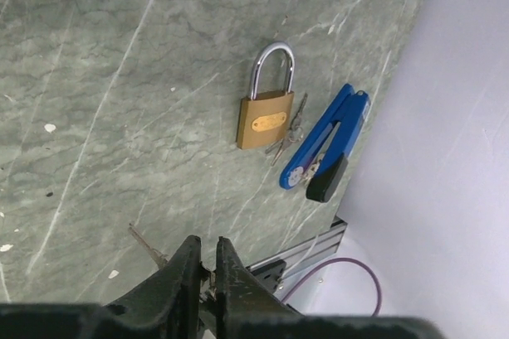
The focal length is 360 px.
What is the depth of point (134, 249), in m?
0.346
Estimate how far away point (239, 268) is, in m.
0.105
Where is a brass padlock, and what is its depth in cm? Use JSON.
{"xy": [266, 107], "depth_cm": 34.6}
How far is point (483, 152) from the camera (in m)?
0.509
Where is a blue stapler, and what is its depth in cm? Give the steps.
Location: (315, 169)
Edges: (309, 180), (353, 91)
Span in the image = √((353 − 309)² + (180 − 91)²) = 99 px
Physical span ≈ 12.3 cm
Depth = focal length × physical span ÷ span in the image = 360 × 12.3 ÷ 99 = 44.7 cm
